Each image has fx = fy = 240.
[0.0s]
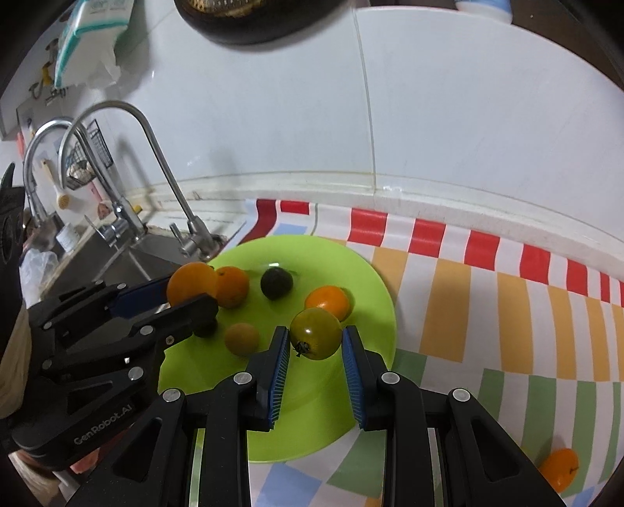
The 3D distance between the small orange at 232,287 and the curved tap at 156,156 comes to 18.6 cm.
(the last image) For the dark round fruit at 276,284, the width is 3.0 cm.
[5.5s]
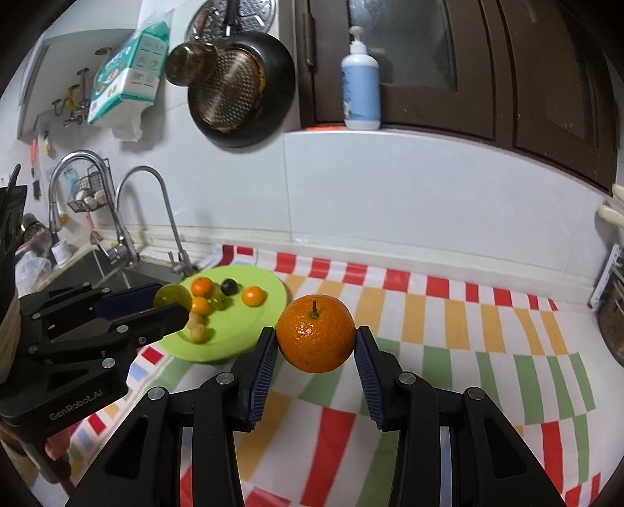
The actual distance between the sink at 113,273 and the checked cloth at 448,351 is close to 82.0 cm.
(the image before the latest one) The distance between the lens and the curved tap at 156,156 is 21.5 cm.
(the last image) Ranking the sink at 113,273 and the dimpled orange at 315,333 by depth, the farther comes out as the sink.
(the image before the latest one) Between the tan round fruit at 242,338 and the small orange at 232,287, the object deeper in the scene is the small orange.
